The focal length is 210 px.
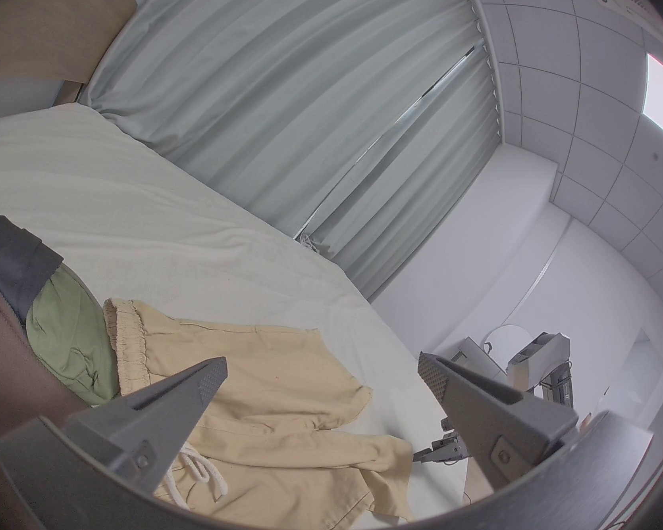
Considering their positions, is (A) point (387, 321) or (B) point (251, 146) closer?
(B) point (251, 146)

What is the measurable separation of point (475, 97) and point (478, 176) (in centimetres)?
96.9

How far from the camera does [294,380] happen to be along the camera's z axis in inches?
13.73

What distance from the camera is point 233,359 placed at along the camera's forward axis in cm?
28.5

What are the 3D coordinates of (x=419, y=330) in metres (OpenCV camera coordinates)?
(0.954, 0.711, 2.110)

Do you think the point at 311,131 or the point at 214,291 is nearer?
the point at 214,291

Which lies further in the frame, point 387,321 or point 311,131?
point 387,321

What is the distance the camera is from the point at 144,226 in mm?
325

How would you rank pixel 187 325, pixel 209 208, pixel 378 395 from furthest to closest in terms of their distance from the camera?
1. pixel 209 208
2. pixel 378 395
3. pixel 187 325

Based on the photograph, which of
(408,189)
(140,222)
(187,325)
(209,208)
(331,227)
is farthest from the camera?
(408,189)

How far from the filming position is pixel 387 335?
1106 millimetres

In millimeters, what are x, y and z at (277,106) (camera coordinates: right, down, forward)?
(-257, -773, 822)

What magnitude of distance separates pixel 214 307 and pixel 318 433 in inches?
10.81

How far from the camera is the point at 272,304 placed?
50.8cm

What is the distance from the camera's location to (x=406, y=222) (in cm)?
182.1

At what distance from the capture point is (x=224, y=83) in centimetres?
62.6

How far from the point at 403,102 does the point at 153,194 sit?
1.489 metres

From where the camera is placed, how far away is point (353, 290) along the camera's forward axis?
144.1 centimetres

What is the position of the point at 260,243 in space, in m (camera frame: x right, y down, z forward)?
(-0.286, -0.085, 0.796)

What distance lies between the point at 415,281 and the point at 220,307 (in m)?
2.162

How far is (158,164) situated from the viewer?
0.589 meters

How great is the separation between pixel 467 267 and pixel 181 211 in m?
2.446

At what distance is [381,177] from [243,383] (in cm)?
145.8
